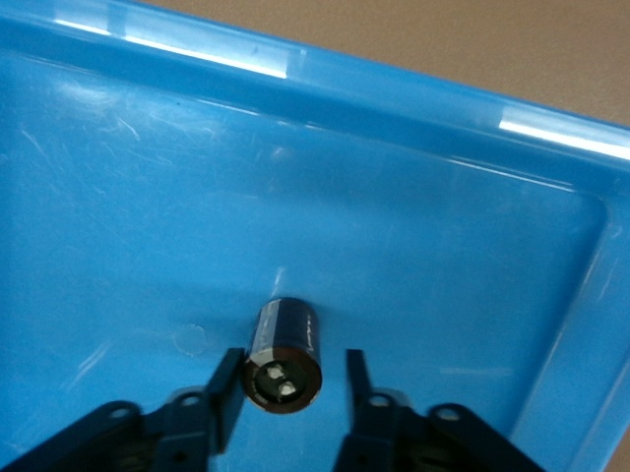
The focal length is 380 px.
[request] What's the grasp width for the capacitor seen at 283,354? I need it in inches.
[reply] 1.1 in
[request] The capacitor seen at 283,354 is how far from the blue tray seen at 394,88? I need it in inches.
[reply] 4.0 in
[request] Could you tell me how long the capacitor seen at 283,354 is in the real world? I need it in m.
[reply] 0.049 m
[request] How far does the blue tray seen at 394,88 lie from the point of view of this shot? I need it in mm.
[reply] 130 mm
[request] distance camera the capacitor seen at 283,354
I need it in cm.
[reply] 13.7 cm
